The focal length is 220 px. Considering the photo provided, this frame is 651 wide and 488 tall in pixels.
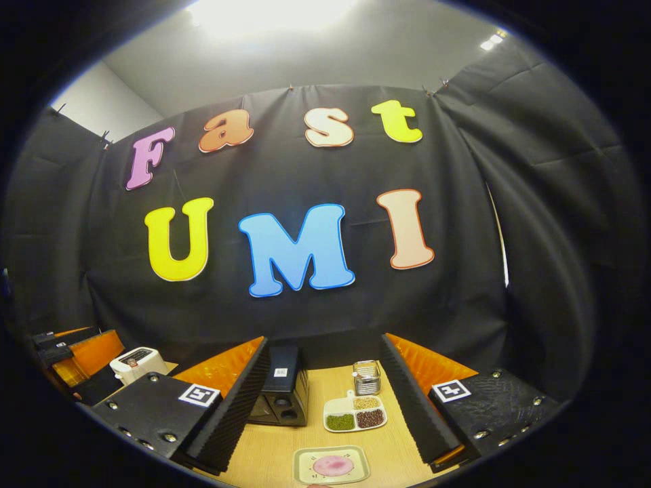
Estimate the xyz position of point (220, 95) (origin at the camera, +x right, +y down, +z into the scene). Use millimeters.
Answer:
(-550, -908, 796)

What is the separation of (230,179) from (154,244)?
0.412 metres

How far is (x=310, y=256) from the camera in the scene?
0.712m

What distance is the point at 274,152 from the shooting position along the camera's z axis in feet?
2.411

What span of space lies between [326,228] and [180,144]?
2.563ft

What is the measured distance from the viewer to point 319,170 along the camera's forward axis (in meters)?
0.742

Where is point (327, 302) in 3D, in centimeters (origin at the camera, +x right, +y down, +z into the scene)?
(0.9, 22.2, 70.3)

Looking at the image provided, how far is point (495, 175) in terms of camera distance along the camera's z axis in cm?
66.6

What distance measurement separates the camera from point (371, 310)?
707mm

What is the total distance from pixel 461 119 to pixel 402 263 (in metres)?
0.866

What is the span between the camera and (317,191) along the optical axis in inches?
28.82

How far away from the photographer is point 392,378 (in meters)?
0.106

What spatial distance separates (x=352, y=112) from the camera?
79.1cm

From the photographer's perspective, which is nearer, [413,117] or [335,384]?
[335,384]

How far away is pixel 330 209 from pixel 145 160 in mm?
862
